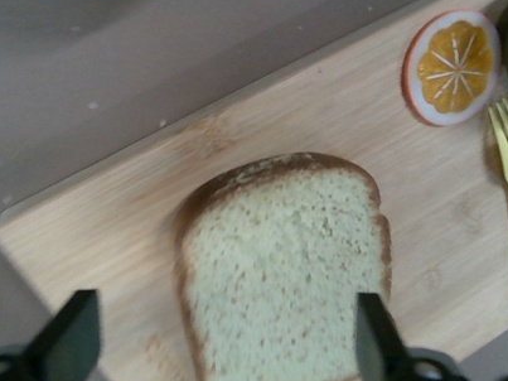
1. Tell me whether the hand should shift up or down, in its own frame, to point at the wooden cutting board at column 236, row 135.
up
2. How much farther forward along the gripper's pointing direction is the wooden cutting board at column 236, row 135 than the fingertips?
6.5 cm
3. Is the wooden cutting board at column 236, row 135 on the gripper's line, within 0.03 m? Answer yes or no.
no
